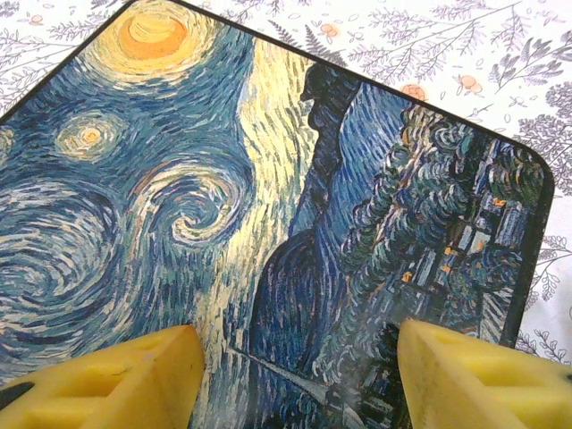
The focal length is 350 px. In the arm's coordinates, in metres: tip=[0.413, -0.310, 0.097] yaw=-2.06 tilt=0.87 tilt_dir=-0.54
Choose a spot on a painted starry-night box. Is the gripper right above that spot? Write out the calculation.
Painted starry-night box: pixel (201, 174)
Where the gripper would land: (295, 342)
Error right in the image ≈ -0.029 m
Error up in the image ≈ 0.051 m
Image right, in the arm's axes = (cos(yaw), sin(yaw)) = (cos(-2.06), sin(-2.06)) = (-0.470, -0.883)
Image up, in the arm's axes = (-sin(yaw), cos(yaw)) = (0.883, -0.470)
Move = error right * image right + error up * image up = -0.029 * (-0.470, -0.883) + 0.051 * (0.883, -0.470) = (0.059, 0.002) m
New position = tip + move = (0.413, -0.310) + (0.059, 0.002) = (0.472, -0.308) m
Length of the move = sqrt(0.059^2 + 0.002^2) = 0.059 m
Lined up (within 0.02 m)? 0.059 >= 0.02, so no
